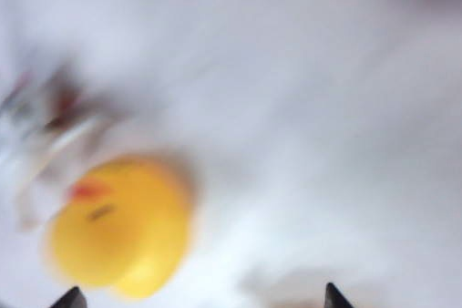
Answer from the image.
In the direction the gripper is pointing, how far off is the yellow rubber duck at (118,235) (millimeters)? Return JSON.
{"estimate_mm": 25}

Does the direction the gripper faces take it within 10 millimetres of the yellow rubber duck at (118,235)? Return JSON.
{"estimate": false}

